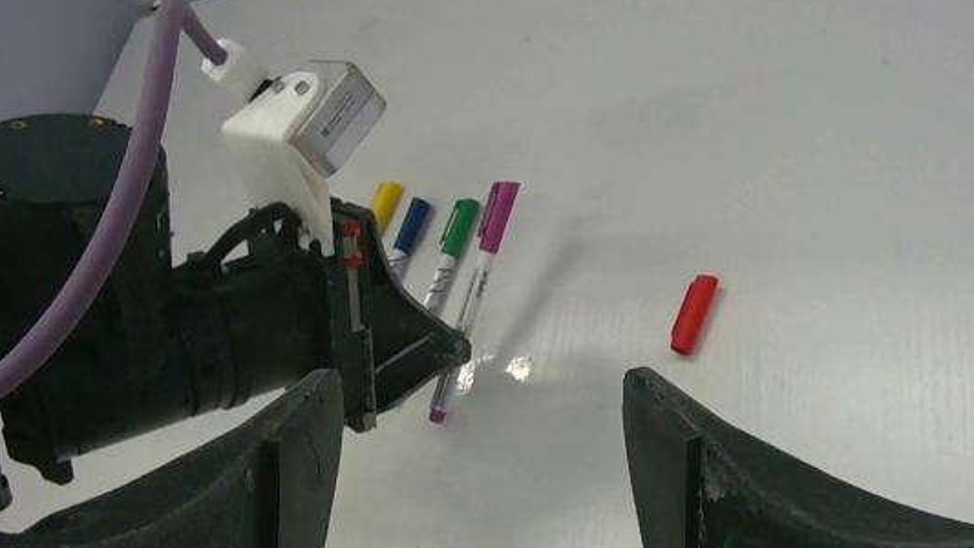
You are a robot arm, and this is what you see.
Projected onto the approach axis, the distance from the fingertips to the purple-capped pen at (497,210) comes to 0.221m.
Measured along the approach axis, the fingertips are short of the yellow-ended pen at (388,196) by 0.293m.
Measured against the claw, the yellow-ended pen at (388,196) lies left.
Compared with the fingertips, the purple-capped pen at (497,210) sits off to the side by 0.008m to the right.
